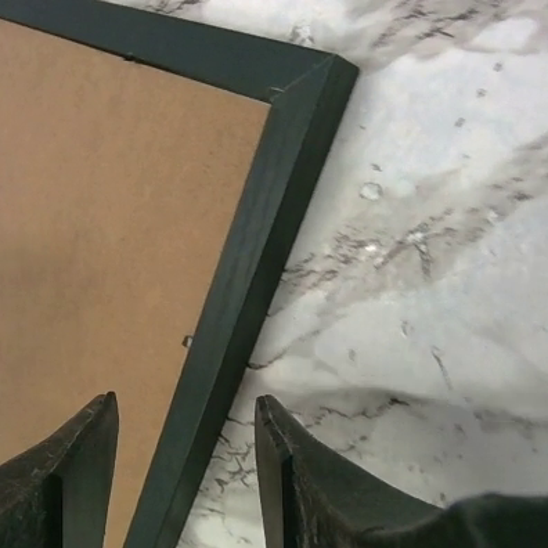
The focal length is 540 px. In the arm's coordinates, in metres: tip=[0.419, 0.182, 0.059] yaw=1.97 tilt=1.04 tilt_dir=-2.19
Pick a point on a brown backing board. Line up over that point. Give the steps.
Brown backing board: at (64, 179)
Spot straight below the gripper: (275, 389)
Offset right in the image: about -0.098 m
Offset up in the image: about 0.084 m
Image right, in the arm's axes = (cos(yaw), sin(yaw)) = (cos(1.97), sin(1.97)) = (-0.389, 0.921)
Image up, in the arm's axes = (-sin(yaw), cos(yaw)) = (-0.921, -0.389)
Move = offset right * image right + offset up * image up = -0.098 * (-0.389, 0.921) + 0.084 * (-0.921, -0.389) = (-0.039, -0.123) m
Target = tip + move = (0.419, 0.182) + (-0.039, -0.123) = (0.380, 0.059) m
Length of the move = sqrt((-0.039)^2 + (-0.123)^2) = 0.129 m
Lined up before moving (within 0.02 m)? 0.129 >= 0.02, so no
